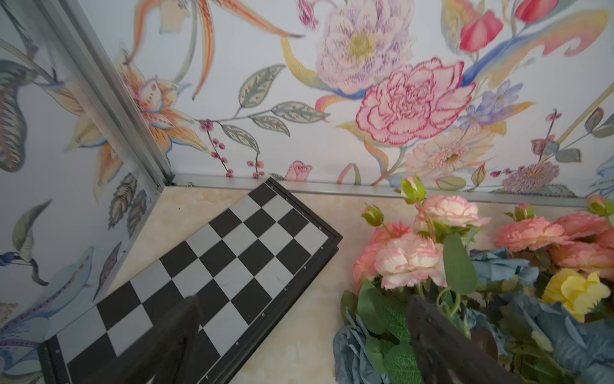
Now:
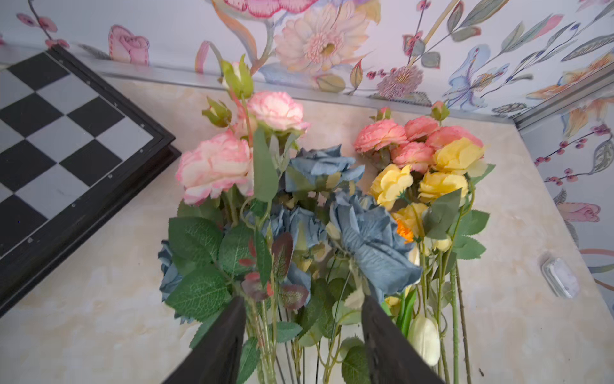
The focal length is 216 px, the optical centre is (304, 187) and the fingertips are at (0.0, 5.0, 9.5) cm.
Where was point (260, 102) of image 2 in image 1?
[435, 205]
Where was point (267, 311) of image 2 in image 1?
out of view
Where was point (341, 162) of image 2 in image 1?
[512, 264]
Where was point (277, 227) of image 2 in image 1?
[473, 325]
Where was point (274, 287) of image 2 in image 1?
out of view
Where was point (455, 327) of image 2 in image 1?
out of view
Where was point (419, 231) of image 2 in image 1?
out of view
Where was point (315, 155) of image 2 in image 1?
[484, 257]
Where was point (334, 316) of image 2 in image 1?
out of view
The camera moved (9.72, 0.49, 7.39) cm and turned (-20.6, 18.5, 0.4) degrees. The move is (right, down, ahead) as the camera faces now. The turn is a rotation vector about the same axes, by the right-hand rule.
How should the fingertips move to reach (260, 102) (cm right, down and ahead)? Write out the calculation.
Same point in image 1: (435, 205)
Lens distortion: small
With the camera's turn undone = (435, 205) rotated by (20.6, -18.5, -0.4) degrees = (355, 127)
Disparity in x = 355 - 260 = 95 px
Pixels from centre = 355 - 304 = 51 px
Depth = (focal length * move right - pixels from centre * move ahead) / disparity = (216 * 9.72 - 51 * 7.39) / 95 = (2099.52 - 376.89) / 95 = 1722.63 / 95 = 18.1 cm
Right of the camera ≈ -3.7 cm
Down from the camera ≈ -6.7 cm
From the fingertips = (right, down, depth) - fingertips = (-3.7, -6.7, 18.1) - (0.0, 5.0, 9.5) = (-3.7, -11.7, 8.6) cm
If I closed now, would that point be between the fingertips? no
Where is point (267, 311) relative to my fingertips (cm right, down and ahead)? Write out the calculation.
Same point in image 1: out of view, so can't triangulate
Depth by eye ≈ 17.8 cm
Right of the camera ≈ -3.0 cm
Down from the camera ≈ 9.6 cm
From the fingertips = (right, down, depth) - fingertips = (-3.0, 9.6, 17.8) - (0.0, 5.0, 9.5) = (-3.0, 4.6, 8.3) cm
If I closed now, would that point be between the fingertips? no
